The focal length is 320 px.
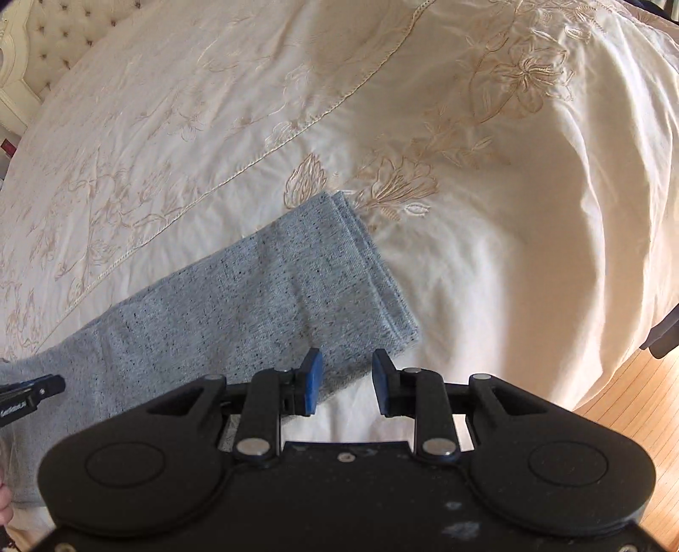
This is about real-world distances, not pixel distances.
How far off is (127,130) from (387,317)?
56.7 cm

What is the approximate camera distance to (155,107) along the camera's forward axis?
420 mm

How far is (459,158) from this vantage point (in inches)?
8.62

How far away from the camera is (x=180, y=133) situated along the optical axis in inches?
14.54

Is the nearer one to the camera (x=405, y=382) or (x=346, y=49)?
(x=405, y=382)

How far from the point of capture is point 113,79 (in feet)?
1.964

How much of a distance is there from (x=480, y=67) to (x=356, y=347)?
0.735 ft

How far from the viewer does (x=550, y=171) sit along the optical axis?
0.558ft

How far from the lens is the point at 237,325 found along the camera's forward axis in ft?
0.755

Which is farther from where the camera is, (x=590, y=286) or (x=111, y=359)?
(x=111, y=359)

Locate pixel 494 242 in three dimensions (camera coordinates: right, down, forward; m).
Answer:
(0.103, -0.028, 0.205)

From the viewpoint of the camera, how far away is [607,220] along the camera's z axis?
16.2 cm

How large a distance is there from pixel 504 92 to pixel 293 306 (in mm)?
219

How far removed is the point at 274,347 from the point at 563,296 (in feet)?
0.673

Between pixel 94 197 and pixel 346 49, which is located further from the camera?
pixel 94 197

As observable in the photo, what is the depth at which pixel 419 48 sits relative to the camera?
0.771 feet

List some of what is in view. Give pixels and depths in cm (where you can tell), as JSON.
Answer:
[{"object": "slick cream embroidered satin bedspread", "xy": [488, 262], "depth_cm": 20.4}, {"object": "grey speckled knit pants", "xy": [237, 314], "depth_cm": 23.5}, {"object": "tufted cream headboard", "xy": [63, 34]}]

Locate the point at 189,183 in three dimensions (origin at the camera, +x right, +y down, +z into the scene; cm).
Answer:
(-18.6, -11.5, 32.2)
